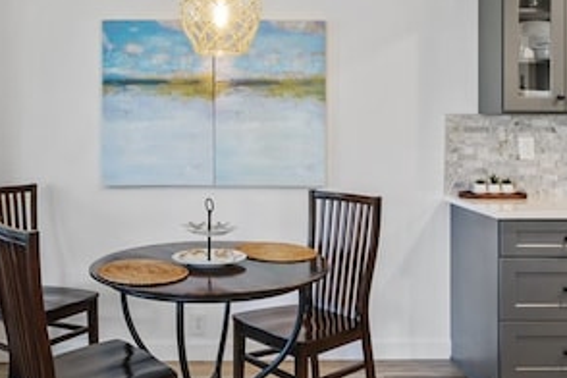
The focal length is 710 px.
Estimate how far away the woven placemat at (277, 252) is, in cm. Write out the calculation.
Edge pixels: (240, 250), (317, 253)
Real size ~ 33.2 cm
Size in pixels = sqrt((317 - 240)**2 + (253 - 250)**2) = 77 px
Distance from the camera = focal length * real size / size in pixels = 710 * 33.2 / 77 = 306.1 cm
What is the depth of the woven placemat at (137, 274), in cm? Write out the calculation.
Edge pixels: (97, 272), (188, 272)
Real size ~ 34.7 cm
Size in pixels = 188 - 97 = 91 px
Distance from the camera = focal length * real size / size in pixels = 710 * 34.7 / 91 = 270.7 cm
